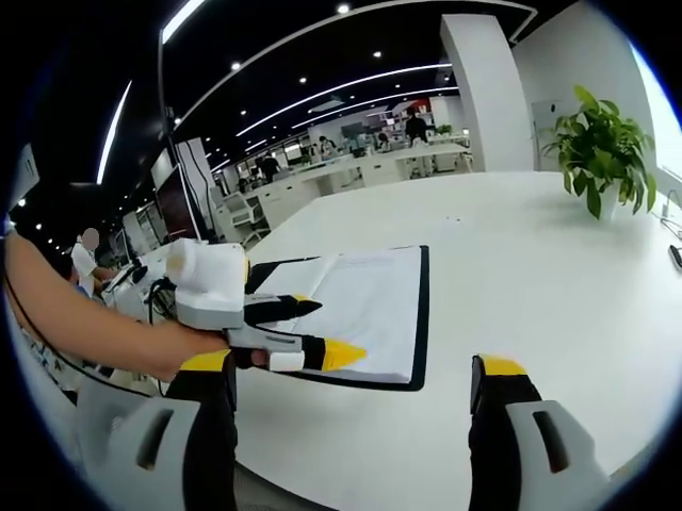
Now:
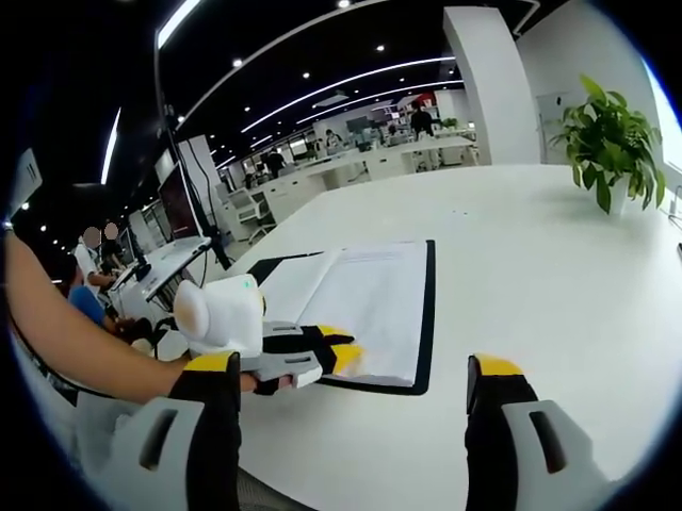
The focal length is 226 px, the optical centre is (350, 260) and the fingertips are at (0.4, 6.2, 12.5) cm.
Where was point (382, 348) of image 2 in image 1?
[378, 348]
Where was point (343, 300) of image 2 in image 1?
[340, 304]
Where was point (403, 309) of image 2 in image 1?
[398, 311]
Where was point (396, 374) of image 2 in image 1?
[394, 371]
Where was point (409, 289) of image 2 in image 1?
[404, 293]
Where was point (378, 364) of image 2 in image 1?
[375, 363]
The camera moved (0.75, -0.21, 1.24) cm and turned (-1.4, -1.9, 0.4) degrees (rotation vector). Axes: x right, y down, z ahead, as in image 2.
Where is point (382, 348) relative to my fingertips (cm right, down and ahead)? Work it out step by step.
Same point in image 1: (378, 348)
Lens distortion: small
With the camera's turn undone = (378, 348) rotated by (1.4, 1.9, -0.4) degrees = (386, 342)
Parallax in y = 342 - 348 = -6 px, too small to triangulate
Depth by eye ~ 24.8 cm
Right of the camera ~ 3.7 cm
Down from the camera ~ 10.3 cm
From the fingertips = (right, down, depth) - fingertips = (3.7, 10.3, 24.8) - (0.4, 6.2, 12.5) = (3.3, 4.1, 12.3) cm
Would closing now pinch that exact spot? no
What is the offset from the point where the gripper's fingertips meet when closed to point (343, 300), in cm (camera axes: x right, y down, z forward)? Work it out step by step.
Same point in image 1: (340, 304)
Lens distortion: small
With the camera's turn undone = (340, 304) rotated by (1.4, 1.9, -0.4) degrees = (348, 298)
Parallax in x = 348 - 343 = 5 px, too small to triangulate
Depth by eye ~ 34.9 cm
Right of the camera = (x - centre x) * depth / focal length = (343 - 350) * 34.9 / 226 = -1.1 cm
Down from the camera = (y - centre y) * depth / focal length = (300 - 260) * 34.9 / 226 = 6.2 cm
From the fingertips = (right, down, depth) - fingertips = (-1.1, 6.2, 34.9) - (0.4, 6.2, 12.5) = (-1.5, 0.0, 22.4) cm
Would closing now pinch that exact spot? no
